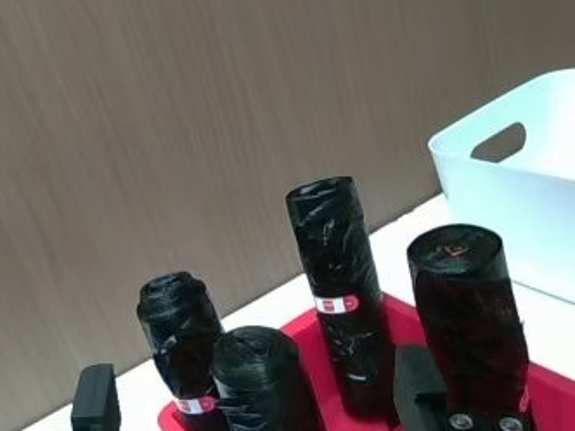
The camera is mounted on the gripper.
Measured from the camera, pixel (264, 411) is 30.3 cm away.
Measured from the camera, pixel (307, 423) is 31.8 cm away.
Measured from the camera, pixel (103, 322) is 59.0 cm away.
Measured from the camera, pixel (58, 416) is 58.2 cm away.
